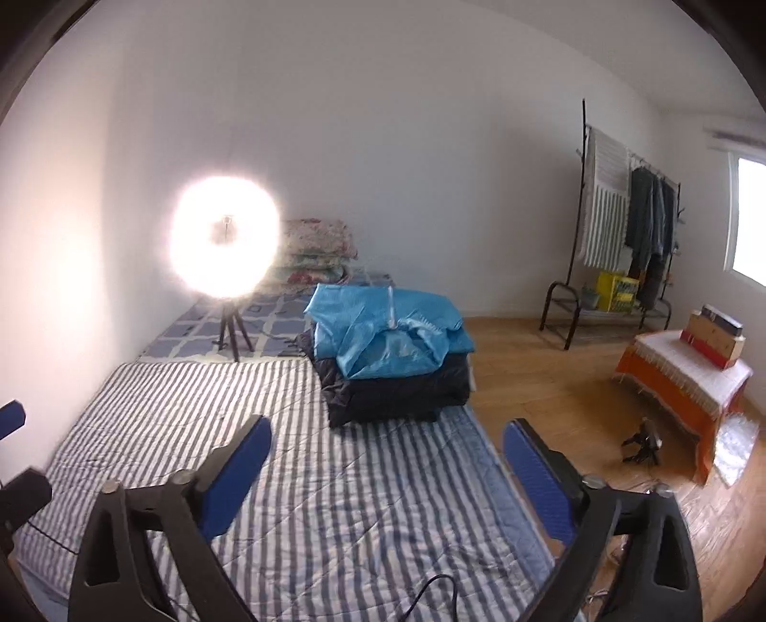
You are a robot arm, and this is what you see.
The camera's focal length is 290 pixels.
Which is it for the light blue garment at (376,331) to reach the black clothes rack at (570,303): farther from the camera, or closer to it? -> Farther
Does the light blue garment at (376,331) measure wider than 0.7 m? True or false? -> False
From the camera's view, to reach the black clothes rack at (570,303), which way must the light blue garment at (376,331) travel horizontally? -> Right
